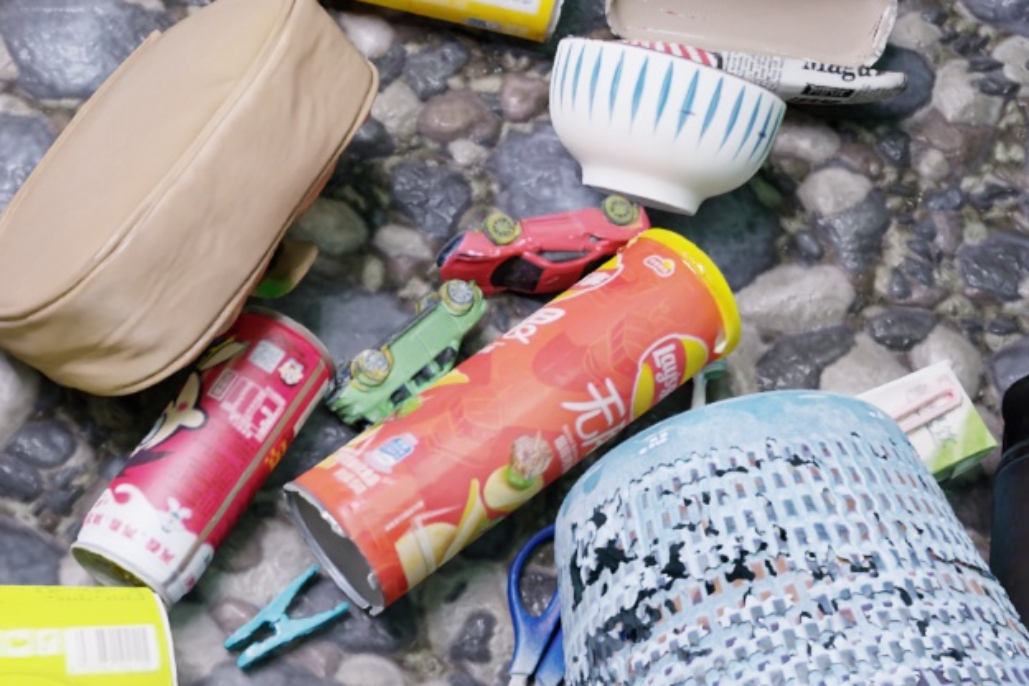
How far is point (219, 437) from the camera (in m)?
0.632
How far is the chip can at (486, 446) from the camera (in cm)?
68.3
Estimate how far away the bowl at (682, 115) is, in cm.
75.0
